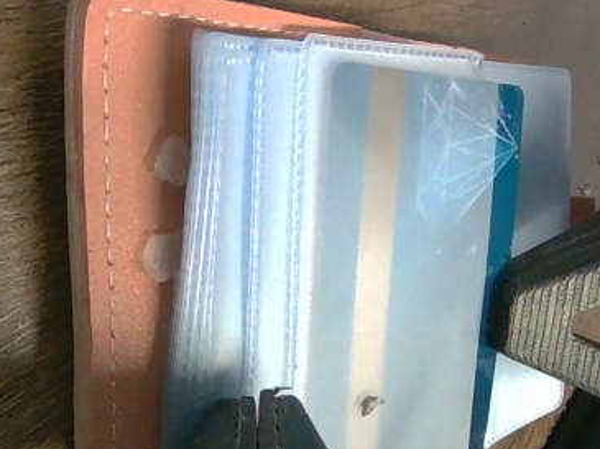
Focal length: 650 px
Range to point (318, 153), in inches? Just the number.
3.8
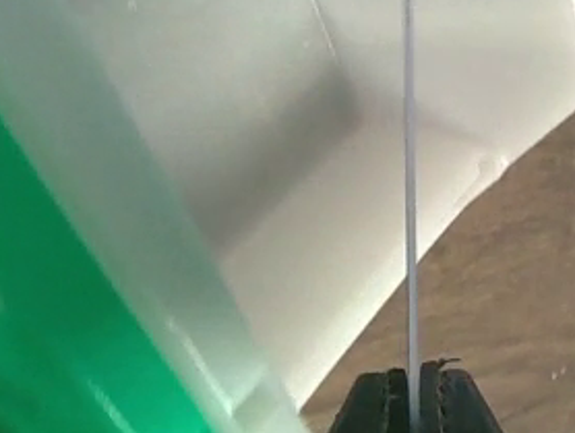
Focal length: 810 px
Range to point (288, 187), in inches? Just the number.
8.7
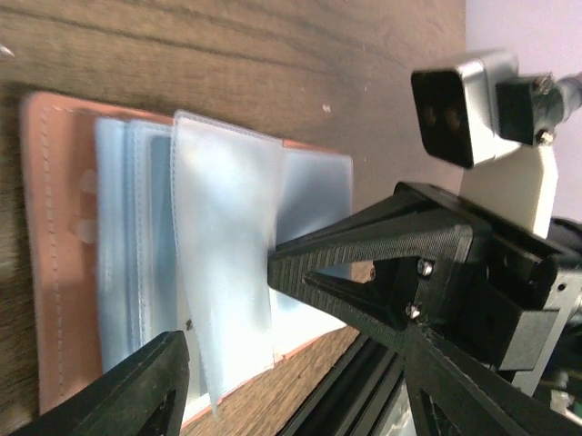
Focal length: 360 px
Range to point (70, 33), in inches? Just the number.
3.7
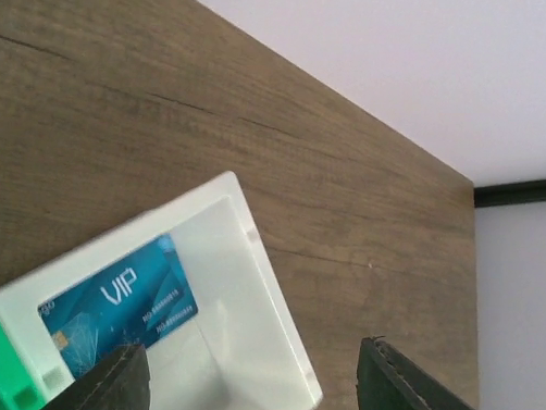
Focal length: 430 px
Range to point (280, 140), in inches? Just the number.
14.3
